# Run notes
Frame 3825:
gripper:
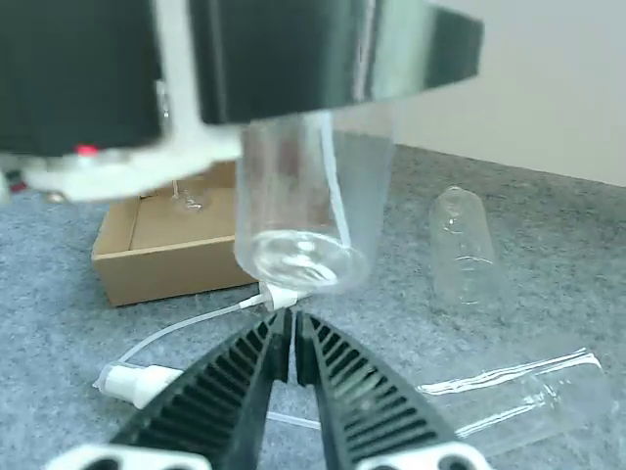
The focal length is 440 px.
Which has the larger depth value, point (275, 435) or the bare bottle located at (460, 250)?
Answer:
The bare bottle located at (460, 250).
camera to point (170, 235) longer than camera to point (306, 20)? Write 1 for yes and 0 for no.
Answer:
1
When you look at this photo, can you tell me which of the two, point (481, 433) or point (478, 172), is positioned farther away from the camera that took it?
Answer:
Point (478, 172).
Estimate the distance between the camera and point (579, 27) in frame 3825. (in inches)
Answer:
Around 13.5 inches.
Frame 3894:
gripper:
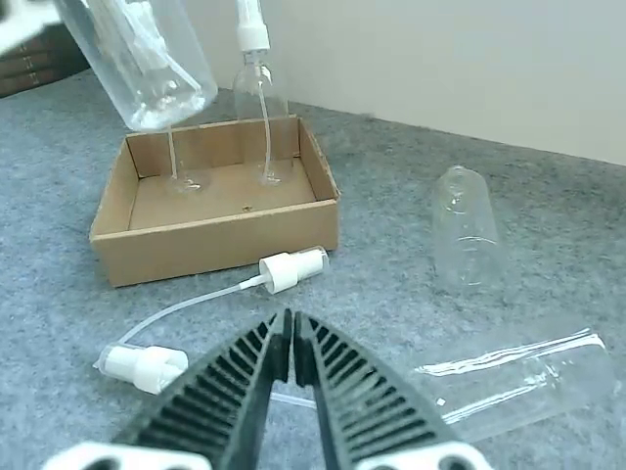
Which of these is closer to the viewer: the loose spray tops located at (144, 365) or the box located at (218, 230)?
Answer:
The loose spray tops.
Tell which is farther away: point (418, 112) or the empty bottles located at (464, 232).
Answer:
Point (418, 112).
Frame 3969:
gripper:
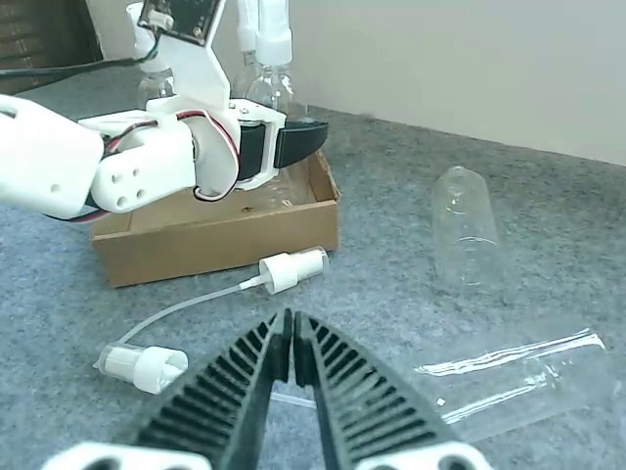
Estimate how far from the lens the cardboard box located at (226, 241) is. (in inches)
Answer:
Around 11.0 inches.
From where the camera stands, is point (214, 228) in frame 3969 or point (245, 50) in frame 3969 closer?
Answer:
Point (214, 228) in frame 3969.
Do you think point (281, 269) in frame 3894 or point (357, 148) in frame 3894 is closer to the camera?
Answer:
Point (281, 269) in frame 3894.
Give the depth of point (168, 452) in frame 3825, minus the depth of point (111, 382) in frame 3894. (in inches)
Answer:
-6.2 inches.
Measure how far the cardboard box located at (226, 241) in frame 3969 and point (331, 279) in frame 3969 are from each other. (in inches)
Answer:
Around 2.8 inches.
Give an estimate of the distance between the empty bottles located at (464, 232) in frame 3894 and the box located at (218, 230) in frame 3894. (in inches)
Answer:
Around 6.6 inches.
